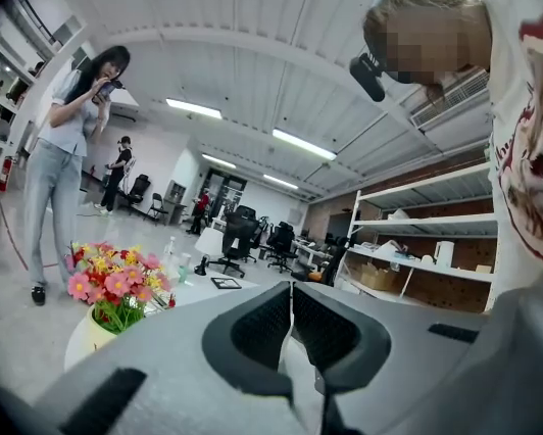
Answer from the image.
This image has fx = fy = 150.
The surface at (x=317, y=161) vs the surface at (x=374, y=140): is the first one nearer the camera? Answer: No.
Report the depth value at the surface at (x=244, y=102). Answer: Approximately 8.0 ft.
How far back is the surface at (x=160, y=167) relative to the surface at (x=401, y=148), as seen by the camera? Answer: Approximately 6.6 ft.
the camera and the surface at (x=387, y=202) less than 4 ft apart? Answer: No.
